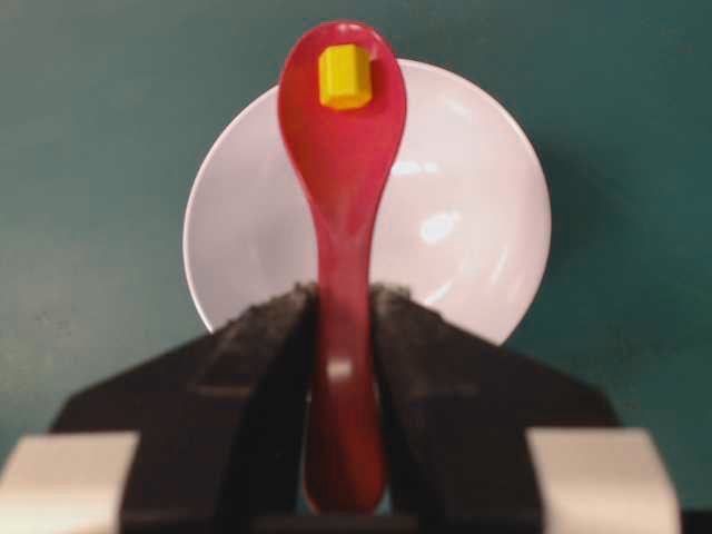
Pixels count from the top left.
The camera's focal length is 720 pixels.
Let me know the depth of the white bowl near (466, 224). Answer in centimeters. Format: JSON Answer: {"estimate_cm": 34.3}
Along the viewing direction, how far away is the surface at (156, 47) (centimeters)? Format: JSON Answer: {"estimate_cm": 43.5}
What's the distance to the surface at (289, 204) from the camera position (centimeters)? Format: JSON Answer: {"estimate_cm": 35.9}
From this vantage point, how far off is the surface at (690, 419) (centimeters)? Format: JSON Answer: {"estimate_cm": 31.1}
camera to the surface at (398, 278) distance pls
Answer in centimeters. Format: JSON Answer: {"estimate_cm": 34.3}
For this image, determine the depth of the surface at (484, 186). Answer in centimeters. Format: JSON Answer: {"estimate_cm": 33.3}
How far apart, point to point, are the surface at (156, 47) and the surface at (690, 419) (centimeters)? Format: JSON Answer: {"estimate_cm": 35.3}
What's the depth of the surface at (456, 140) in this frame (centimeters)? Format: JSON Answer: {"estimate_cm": 33.9}
